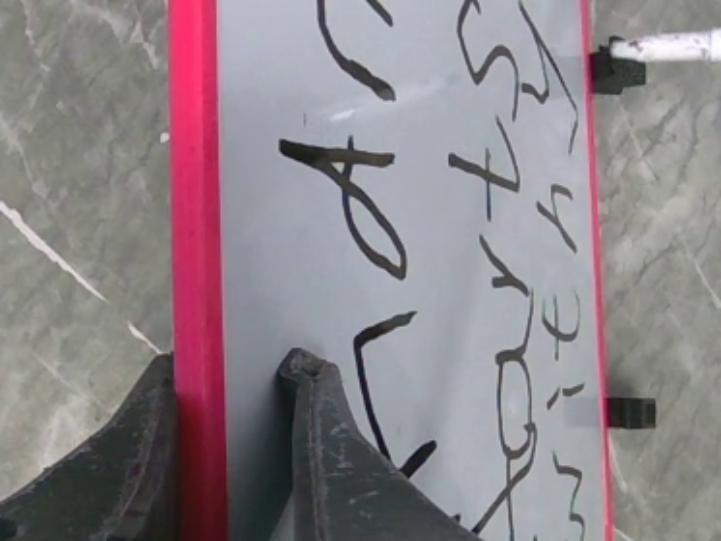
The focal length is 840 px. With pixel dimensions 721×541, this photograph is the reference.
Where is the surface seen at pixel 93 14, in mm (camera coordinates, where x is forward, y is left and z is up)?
(355, 117, 112)

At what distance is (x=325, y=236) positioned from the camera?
155 millimetres

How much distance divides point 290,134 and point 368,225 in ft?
0.106

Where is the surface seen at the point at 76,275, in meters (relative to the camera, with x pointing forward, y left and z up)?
(0.345, 0.121, -0.002)

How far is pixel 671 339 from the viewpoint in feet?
1.297

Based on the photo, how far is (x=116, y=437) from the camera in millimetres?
101

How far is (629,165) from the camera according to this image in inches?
15.68

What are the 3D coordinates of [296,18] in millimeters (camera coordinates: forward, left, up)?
(150, 12, 45)

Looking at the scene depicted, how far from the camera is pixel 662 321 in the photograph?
395 mm

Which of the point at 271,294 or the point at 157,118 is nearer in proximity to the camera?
the point at 271,294

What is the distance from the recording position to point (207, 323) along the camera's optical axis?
0.120 metres

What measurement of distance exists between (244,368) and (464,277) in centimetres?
10.5

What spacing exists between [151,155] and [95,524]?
0.970 ft

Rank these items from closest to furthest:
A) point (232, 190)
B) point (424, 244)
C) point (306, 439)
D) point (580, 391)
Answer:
point (306, 439) < point (232, 190) < point (424, 244) < point (580, 391)

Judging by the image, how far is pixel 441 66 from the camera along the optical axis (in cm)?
21.4

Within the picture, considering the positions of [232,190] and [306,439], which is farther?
[232,190]

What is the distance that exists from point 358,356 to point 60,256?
0.222 m

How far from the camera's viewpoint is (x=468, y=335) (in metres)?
0.221

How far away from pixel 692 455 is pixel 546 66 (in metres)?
0.197

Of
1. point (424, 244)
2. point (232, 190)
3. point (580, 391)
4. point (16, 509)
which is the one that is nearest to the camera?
point (16, 509)

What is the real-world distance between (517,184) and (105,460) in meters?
0.199

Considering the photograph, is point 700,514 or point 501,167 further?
point 700,514

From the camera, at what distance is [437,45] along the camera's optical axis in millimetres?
213
